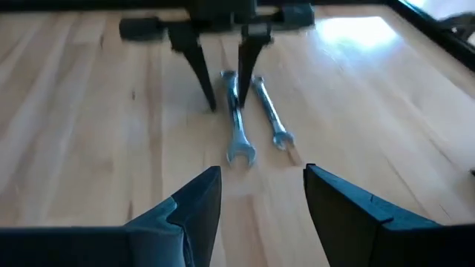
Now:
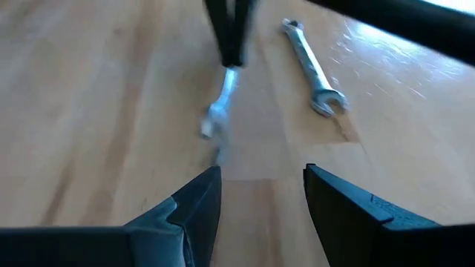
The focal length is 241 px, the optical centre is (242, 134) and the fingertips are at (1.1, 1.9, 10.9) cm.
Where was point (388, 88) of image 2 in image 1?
[321, 126]
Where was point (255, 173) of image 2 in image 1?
[241, 191]
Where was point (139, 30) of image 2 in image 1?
[148, 90]
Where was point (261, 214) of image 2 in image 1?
[247, 223]
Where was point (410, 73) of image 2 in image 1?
[336, 113]
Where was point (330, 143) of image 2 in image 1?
[285, 167]
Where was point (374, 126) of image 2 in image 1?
[312, 154]
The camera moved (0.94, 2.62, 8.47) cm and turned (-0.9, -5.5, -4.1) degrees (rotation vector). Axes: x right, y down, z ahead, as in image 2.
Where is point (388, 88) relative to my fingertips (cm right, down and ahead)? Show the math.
In image 1: (321, 126)
Lens distortion: small
Corrected for the turn = (321, 126) rotated by (0.9, 5.5, 4.1) degrees = (348, 129)
Shift in y = 129 - 88 = 41 px
Pixels from centre = 129 - 134 = -5 px
Depth = (focal length × move down - pixels from centre × move ahead) / shift = (241 × 2.62 - (-5) × 8.47) / 41 = (631.42 - (-42.35)) / 41 = 673.77 / 41 = 16.4 cm
Right of the camera ≈ 10.1 cm
Down from the camera ≈ -3.2 cm
From the fingertips = (right, down, depth) - fingertips = (10.1, -3.2, 16.4) - (1.1, 1.9, 10.9) = (9.0, -5.1, 5.5) cm
Between the fingers? no
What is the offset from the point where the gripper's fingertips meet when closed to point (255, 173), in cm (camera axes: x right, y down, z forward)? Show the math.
In image 1: (241, 191)
Lens distortion: small
Corrected for the turn = (241, 191) rotated by (0.9, 5.5, 4.1) degrees = (260, 188)
Shift in y = 188 - 173 = 15 px
Pixels from centre = 188 - 134 = 54 px
Depth = (focal length × move down - pixels from centre × move ahead) / shift = (241 × 2.62 - 54 × 8.47) / 15 = (631.42 - 457.38) / 15 = 174.04 / 15 = 11.6 cm
Right of the camera = (x - centre x) × depth / focal length = (255 - 242) × 11.6 / 241 = 0.6 cm
Down from the camera = (y - centre y) × depth / focal length = (173 - 134) × 11.6 / 241 = 1.9 cm
From the fingertips = (right, down, depth) - fingertips = (0.6, 1.9, 11.6) - (1.1, 1.9, 10.9) = (-0.5, 0.0, 0.7) cm
Between the fingers? maybe
